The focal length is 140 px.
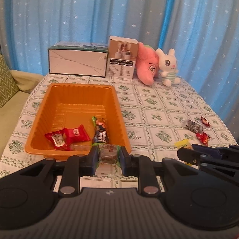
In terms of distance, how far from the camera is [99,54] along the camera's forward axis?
0.571m

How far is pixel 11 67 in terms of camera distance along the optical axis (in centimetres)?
101.4

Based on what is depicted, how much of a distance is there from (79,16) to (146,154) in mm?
906

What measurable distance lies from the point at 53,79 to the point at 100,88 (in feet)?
0.850

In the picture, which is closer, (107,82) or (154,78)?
(107,82)

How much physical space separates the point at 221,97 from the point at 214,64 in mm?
301

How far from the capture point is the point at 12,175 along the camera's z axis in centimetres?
5.8

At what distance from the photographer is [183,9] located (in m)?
0.585

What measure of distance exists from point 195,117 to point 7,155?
2.121 feet

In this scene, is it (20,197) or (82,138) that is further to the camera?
(82,138)

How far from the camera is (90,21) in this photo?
771 mm

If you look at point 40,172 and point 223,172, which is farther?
point 223,172

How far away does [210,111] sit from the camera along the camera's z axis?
0.590m

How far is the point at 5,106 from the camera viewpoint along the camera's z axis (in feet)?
2.726

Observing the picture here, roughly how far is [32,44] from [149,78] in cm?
99.9

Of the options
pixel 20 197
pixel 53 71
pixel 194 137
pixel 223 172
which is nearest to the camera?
pixel 20 197

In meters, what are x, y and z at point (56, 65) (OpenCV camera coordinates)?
(-0.286, -0.250, 0.572)

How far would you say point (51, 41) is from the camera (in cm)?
86.6

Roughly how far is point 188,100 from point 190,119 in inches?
5.81

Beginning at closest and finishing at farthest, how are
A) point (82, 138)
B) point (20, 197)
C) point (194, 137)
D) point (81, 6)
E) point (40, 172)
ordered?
point (20, 197) → point (40, 172) → point (82, 138) → point (194, 137) → point (81, 6)

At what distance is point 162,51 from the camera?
0.620m

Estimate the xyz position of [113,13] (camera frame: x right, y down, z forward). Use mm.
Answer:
(-23, -655, 703)

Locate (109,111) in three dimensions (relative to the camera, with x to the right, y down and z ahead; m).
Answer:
(-0.028, -0.025, 0.419)
